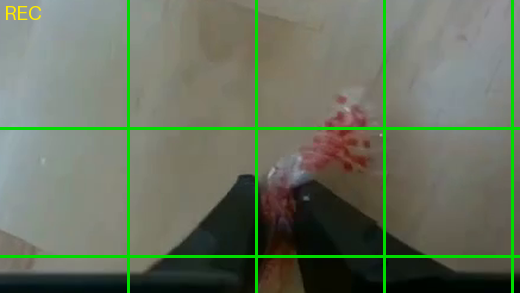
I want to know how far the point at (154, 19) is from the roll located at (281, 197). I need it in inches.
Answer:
roughly 2.4 inches
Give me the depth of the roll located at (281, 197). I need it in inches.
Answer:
4.1 inches from the camera.
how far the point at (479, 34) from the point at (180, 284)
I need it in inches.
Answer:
It comes to 3.8 inches.
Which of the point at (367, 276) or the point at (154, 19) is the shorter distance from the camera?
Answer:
The point at (367, 276) is in front.
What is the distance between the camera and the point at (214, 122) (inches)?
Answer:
4.3 inches or so.
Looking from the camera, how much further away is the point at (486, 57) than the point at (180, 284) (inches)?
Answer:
Looks like 2.4 inches.
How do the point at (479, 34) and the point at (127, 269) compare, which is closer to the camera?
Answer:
Should be the point at (479, 34).
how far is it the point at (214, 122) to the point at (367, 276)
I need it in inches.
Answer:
2.5 inches or so.
